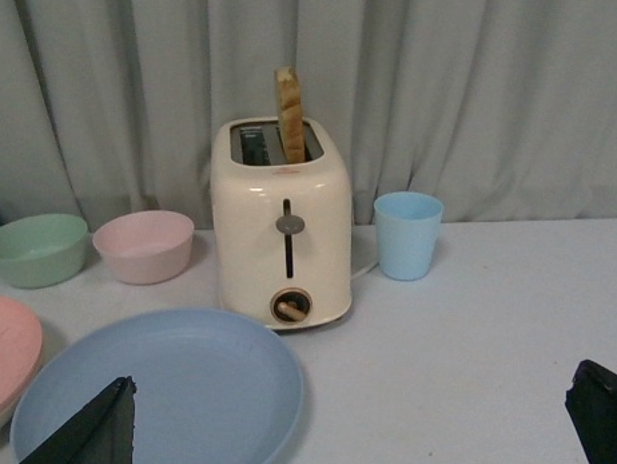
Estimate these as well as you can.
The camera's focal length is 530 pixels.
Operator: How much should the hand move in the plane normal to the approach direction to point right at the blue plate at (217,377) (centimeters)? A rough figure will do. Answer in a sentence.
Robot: The alignment correction needed for the blue plate at (217,377) in the end effector's frame is 7 centimetres left and 26 centimetres down.
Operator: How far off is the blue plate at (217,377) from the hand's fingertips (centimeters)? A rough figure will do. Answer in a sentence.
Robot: The gap from the gripper tips to the blue plate at (217,377) is around 39 centimetres.
